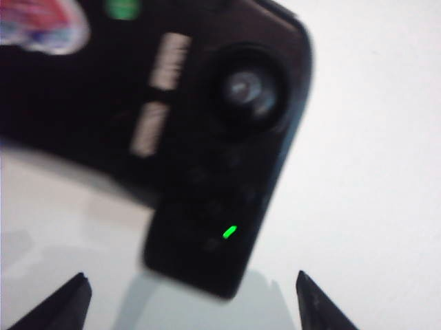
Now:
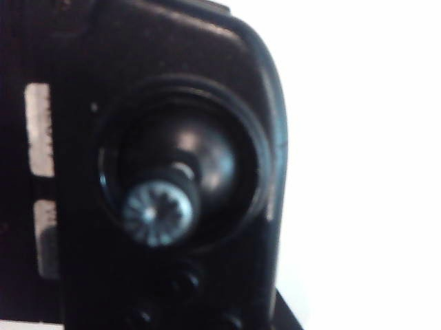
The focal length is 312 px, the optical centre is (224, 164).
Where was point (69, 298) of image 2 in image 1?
[154, 159]
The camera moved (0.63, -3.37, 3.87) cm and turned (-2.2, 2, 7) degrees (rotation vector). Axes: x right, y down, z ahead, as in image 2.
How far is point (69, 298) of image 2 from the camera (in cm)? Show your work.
Match in image 1: (154, 159)
Lens distortion: small
Without the rotation = (154, 159) rotated by (2.2, -2, -7) degrees = (142, 156)
Shift in y = 156 − 298 = -142 px
Pixels from centre = 156 − 164 = -8 px
Depth = (focal length × move down − pixels from centre × move ahead) ÷ shift = (312 × (-3.37) − (-8) × 3.87) ÷ (-142) = (-1051.44 − (-30.96)) ÷ (-142) = -1020.48 ÷ (-142) = 7.2 cm
